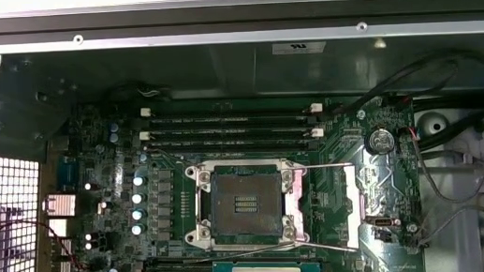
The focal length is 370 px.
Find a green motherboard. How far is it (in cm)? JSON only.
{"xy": [179, 184], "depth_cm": 32.1}
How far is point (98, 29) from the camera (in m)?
0.18
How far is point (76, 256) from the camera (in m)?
0.32
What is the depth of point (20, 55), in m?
0.19
